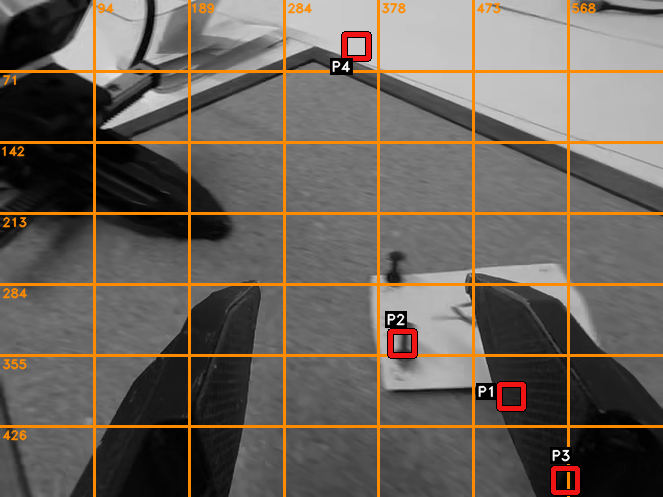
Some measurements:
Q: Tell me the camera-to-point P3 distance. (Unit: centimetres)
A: About 6.5 centimetres.
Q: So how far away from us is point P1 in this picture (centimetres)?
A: About 8.3 centimetres.
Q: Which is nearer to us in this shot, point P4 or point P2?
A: Point P2.
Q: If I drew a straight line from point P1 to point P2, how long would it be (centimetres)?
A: About 6.6 centimetres.
